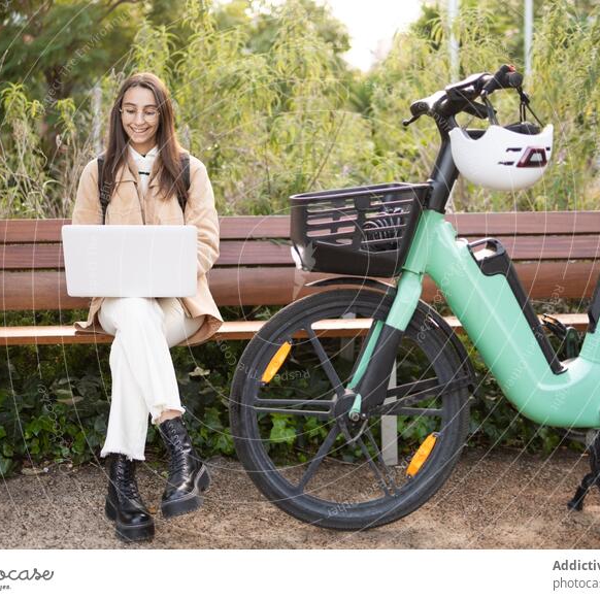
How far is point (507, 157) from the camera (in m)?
2.461
